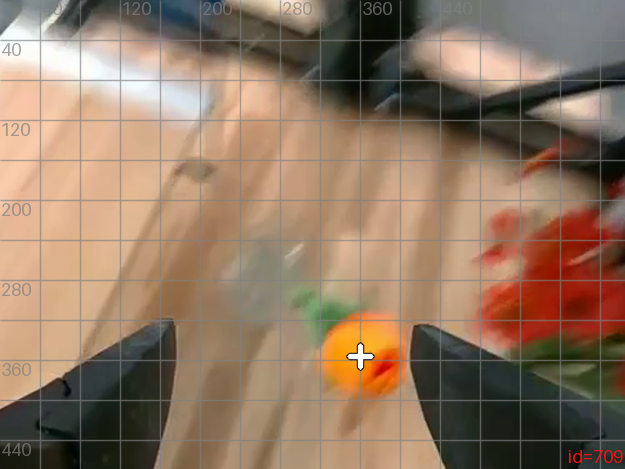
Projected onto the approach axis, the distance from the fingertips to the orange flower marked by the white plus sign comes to 7.5 centimetres.
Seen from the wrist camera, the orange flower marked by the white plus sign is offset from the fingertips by 3.2 centimetres right.
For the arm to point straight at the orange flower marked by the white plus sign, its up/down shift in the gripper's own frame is 4.7 centimetres down.
